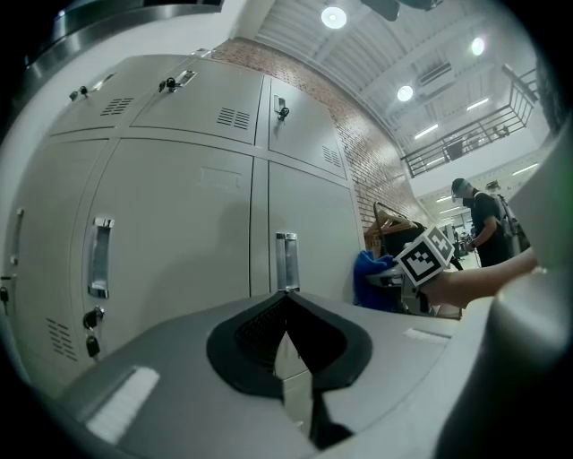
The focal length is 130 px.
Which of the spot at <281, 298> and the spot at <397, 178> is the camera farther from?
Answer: the spot at <397, 178>
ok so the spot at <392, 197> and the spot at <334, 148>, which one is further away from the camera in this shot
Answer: the spot at <392, 197>
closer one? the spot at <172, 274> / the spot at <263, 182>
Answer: the spot at <172, 274>
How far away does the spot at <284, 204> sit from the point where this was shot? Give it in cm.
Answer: about 25.2 centimeters
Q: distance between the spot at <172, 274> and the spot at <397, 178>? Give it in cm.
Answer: about 393.3 centimeters
